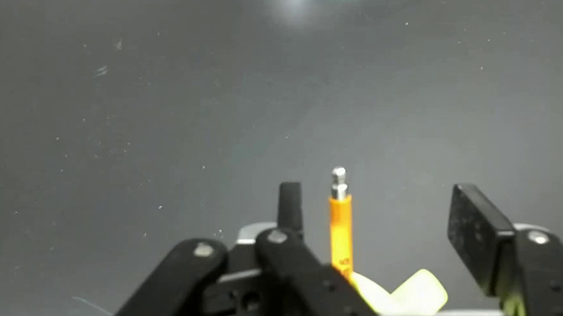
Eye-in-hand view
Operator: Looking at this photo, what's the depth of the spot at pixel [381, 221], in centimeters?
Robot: about 30.8 cm
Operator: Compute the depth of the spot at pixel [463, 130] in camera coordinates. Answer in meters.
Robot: about 0.352 m
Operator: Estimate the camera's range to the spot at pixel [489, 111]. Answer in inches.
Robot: about 14.3 in
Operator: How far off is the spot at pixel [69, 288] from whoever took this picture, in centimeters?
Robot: about 27.2 cm
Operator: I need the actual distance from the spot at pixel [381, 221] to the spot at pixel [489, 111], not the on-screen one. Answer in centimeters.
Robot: about 13.6 cm
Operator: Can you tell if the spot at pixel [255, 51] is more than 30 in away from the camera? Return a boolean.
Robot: false
